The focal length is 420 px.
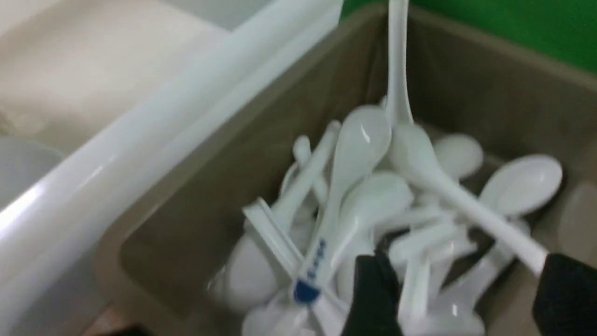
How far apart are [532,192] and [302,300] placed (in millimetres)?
174

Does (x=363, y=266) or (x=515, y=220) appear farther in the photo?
(x=515, y=220)

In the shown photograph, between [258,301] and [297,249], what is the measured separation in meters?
0.039

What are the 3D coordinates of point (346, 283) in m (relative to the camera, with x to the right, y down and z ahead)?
(0.023, 0.065, 0.256)

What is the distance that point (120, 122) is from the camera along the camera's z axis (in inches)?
8.70

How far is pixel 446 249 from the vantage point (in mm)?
275

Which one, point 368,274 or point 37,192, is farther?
point 37,192

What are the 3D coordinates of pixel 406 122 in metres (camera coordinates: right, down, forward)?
(0.075, -0.040, 0.324)

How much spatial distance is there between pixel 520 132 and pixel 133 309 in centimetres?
29.3

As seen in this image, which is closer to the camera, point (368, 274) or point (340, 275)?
point (368, 274)

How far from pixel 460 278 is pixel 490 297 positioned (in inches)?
0.84

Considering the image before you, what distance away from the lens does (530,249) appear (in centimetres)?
24.9

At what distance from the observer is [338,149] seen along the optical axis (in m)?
0.302

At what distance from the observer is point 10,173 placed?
0.300 meters

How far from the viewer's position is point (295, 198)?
28.4cm

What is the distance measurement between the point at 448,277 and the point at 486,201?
5.6cm

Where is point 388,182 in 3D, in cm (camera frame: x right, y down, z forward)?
(5.4, 0.5, 28.4)

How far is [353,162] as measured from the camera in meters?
0.296

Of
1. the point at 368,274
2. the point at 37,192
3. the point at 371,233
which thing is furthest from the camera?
the point at 371,233

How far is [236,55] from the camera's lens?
0.275 metres

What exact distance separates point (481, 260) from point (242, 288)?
154 mm

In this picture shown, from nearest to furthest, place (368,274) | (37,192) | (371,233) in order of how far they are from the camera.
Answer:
(368,274) → (37,192) → (371,233)

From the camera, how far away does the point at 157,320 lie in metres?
0.200
